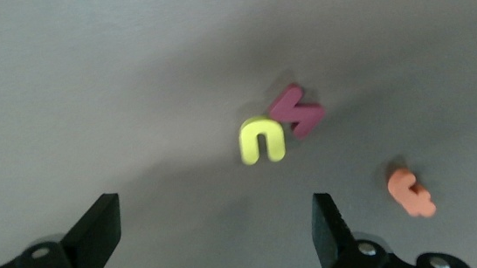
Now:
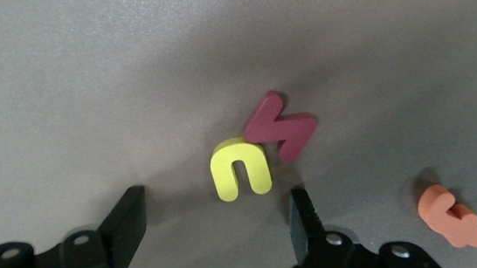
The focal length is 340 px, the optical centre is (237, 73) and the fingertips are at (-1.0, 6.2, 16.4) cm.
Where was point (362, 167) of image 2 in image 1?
[352, 149]
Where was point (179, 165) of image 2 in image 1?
[213, 133]
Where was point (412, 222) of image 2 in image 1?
[382, 194]
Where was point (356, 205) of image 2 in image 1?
[342, 179]
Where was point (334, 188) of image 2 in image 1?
[328, 163]
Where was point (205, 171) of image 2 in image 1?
[233, 140]
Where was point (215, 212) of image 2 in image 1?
[233, 174]
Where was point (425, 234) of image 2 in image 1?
[390, 204]
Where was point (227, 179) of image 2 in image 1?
[251, 147]
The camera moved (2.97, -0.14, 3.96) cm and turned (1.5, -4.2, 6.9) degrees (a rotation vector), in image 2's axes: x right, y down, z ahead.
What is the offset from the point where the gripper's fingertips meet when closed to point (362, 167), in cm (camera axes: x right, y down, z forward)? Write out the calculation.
Same point in image 1: (352, 149)
Lens distortion: small
Without the rotation = (352, 149) rotated by (-1.5, 4.2, -6.9) degrees = (391, 144)
Parallax in x = 391 - 362 = 29 px
Pixels from centre = 391 - 237 = 154 px
Depth = (focal length × move right - pixels from centre × move ahead) / parallax = (340 × 2.97 - 154 × 3.96) / 29 = (1009.8 - 609.84) / 29 = 399.96 / 29 = 13.8 cm
Right of the camera = (x - centre x) × depth / focal length = (362 - 237) × 13.8 / 340 = 5.1 cm
Down from the camera = (y - centre y) × depth / focal length = (167 - 73) × 13.8 / 340 = 3.8 cm
From the fingertips = (right, down, depth) - fingertips = (5.1, 3.8, 13.8) - (-1.0, 6.2, 16.4) = (6.1, -2.4, -2.6) cm
Between the fingers? no
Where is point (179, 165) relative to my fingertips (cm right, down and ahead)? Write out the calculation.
Same point in image 1: (213, 133)
Lens distortion: small
Without the rotation = (213, 133) rotated by (-1.5, 4.2, -6.9) degrees = (246, 143)
Parallax in x = 246 - 179 = 67 px
Pixels from centre = 246 - 237 = 9 px
Depth = (focal length × move right - pixels from centre × move ahead) / parallax = (340 × 2.97 - 9 × 3.96) / 67 = (1009.8 - 35.64) / 67 = 974.16 / 67 = 14.5 cm
Right of the camera = (x - centre x) × depth / focal length = (179 - 237) × 14.5 / 340 = -2.5 cm
Down from the camera = (y - centre y) × depth / focal length = (165 - 73) × 14.5 / 340 = 3.9 cm
From the fingertips = (right, down, depth) - fingertips = (-2.5, 3.9, 14.5) - (-1.0, 6.2, 16.4) = (-1.5, -2.3, -1.9) cm
Between the fingers? no
